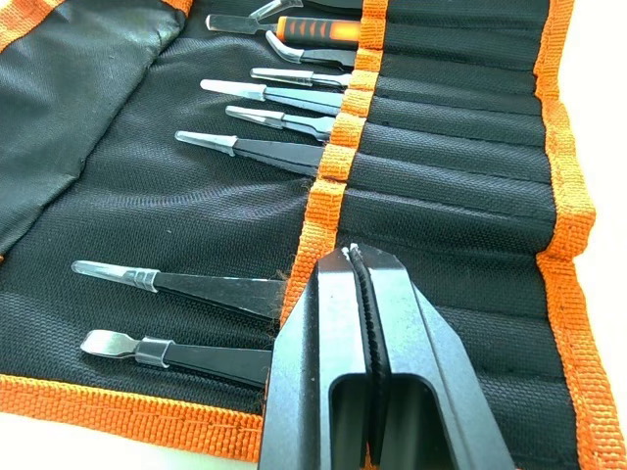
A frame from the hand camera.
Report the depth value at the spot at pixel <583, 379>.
about 3.4 inches
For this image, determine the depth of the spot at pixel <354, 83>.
about 5.3 inches
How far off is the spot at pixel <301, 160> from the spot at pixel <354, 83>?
about 1.5 inches
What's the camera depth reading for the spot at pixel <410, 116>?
about 5.0 inches
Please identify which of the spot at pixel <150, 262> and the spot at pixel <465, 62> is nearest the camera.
the spot at pixel <150, 262>
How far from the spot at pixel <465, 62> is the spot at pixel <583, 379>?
about 4.3 inches
